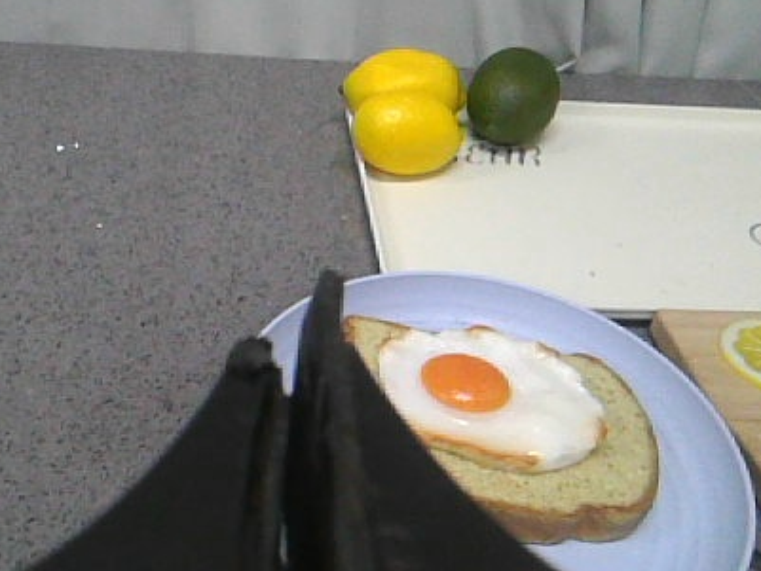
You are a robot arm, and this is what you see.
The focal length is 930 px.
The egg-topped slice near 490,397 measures 104mm across.
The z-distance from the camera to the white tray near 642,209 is 634mm.
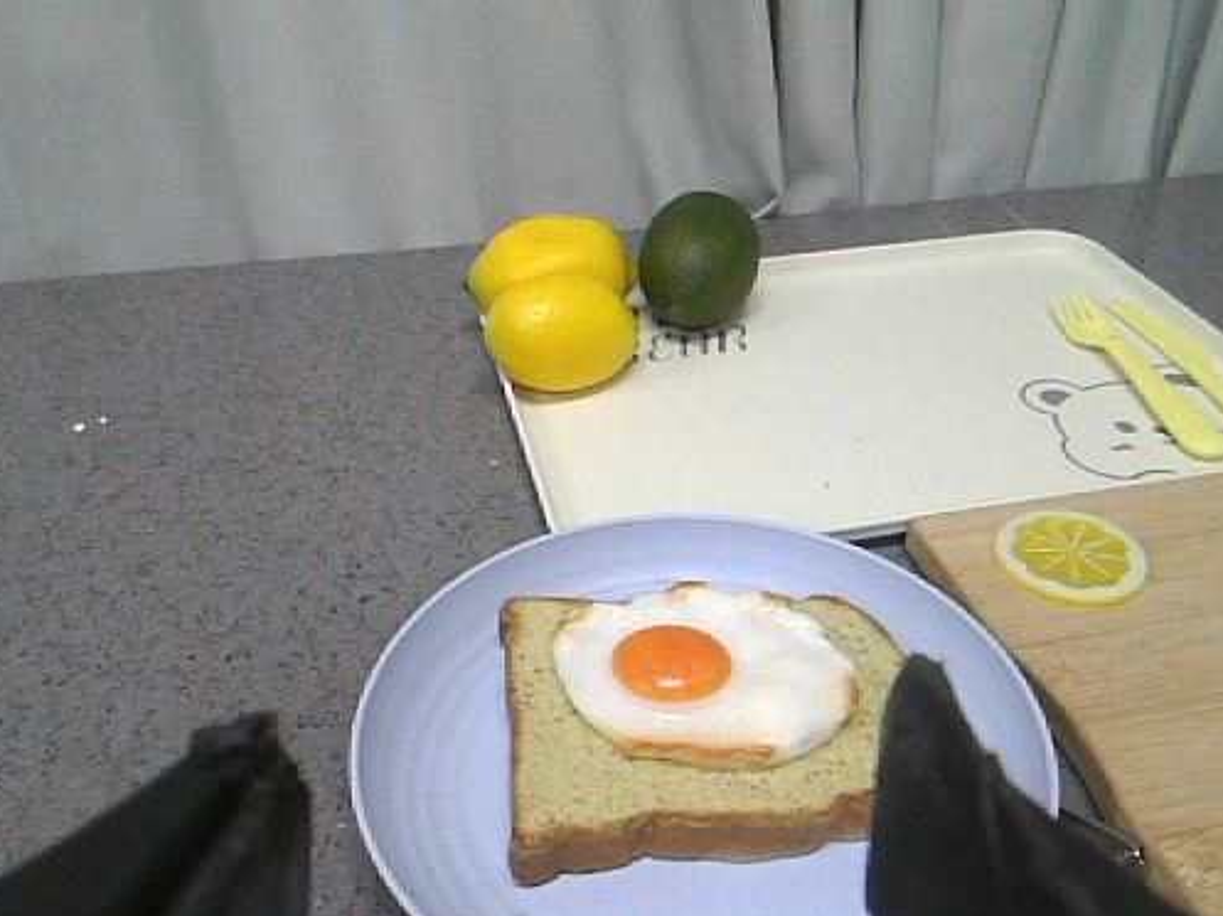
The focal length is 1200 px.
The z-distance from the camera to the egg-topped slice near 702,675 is 399mm.
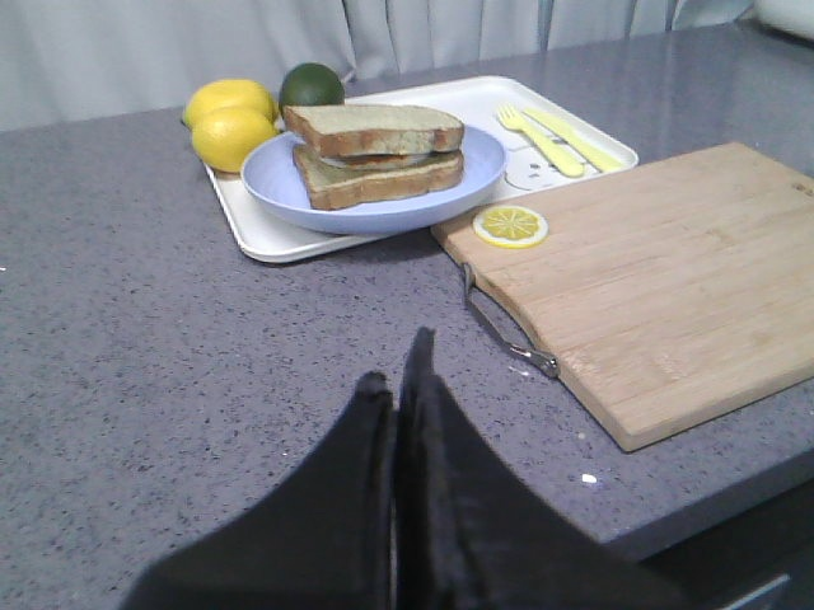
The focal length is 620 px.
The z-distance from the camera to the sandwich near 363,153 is 487mm.
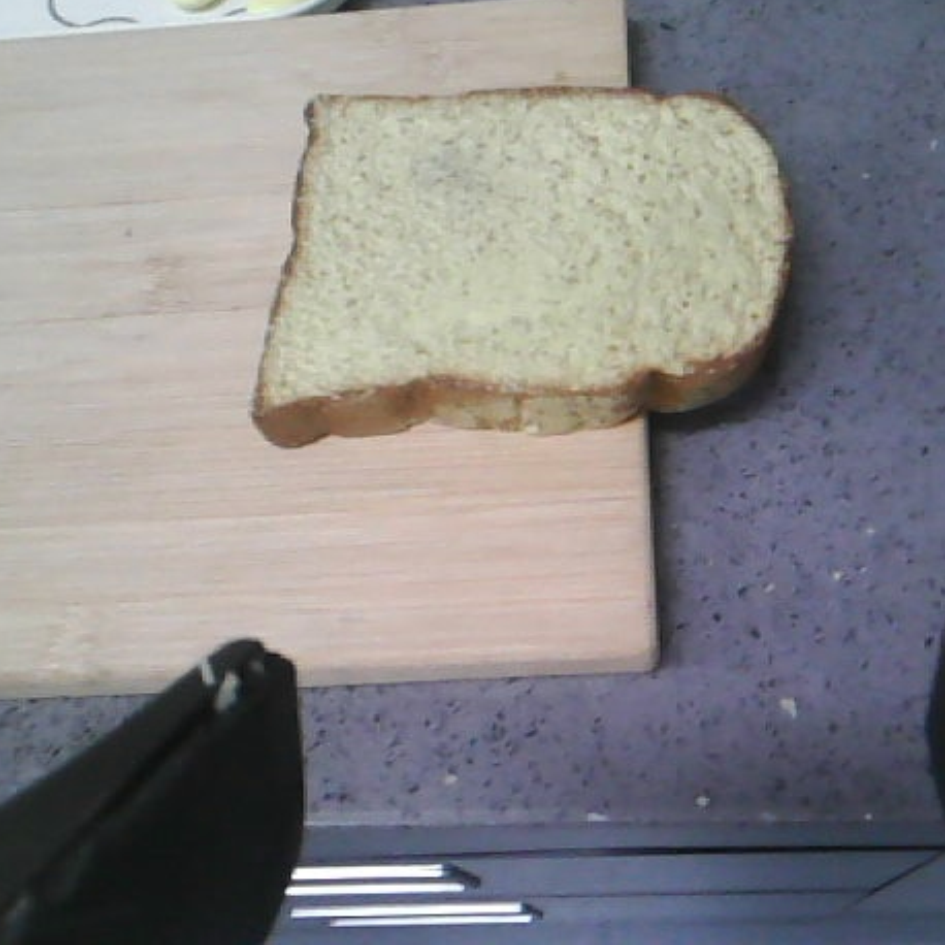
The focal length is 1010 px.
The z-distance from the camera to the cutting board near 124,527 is 268mm.
